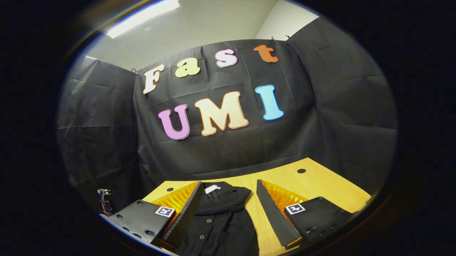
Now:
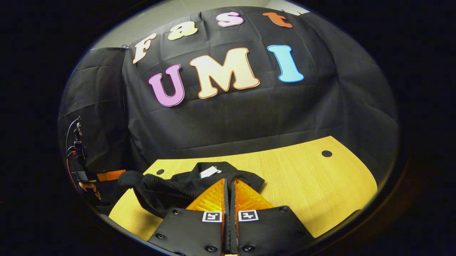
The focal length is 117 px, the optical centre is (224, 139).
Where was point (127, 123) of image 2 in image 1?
[137, 148]
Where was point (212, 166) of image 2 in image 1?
[213, 185]
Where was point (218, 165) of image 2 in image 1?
[218, 184]
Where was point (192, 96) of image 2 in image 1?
[196, 133]
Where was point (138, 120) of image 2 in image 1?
[146, 147]
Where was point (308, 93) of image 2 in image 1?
[288, 125]
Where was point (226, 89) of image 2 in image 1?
[222, 128]
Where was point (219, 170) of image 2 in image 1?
[219, 187]
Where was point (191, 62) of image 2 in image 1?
[196, 104]
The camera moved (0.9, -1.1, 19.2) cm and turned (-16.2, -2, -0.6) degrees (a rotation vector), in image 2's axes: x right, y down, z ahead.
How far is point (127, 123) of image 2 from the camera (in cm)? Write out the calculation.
Same point in image 1: (137, 148)
Lens distortion: too large to triangulate
Estimated depth: about 74.4 cm
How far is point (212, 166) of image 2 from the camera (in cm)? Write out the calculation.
Same point in image 1: (213, 185)
Lens distortion: too large to triangulate
Estimated depth: about 50.1 cm
